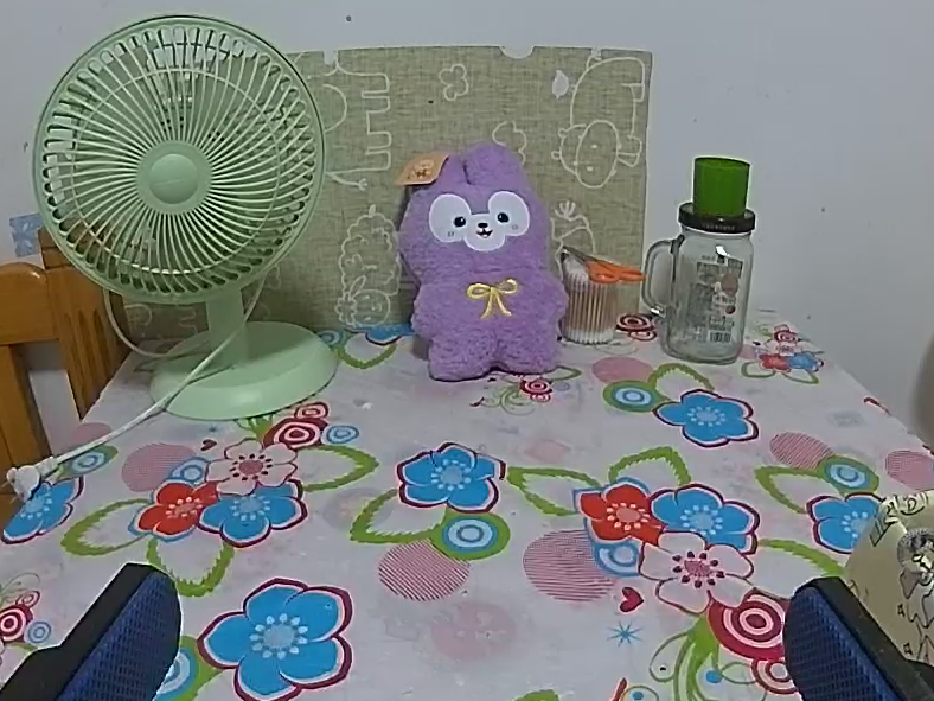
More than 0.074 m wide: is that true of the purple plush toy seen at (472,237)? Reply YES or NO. YES.
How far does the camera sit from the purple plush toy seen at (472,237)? The camera is 63.1 cm from the purple plush toy seen at (472,237).
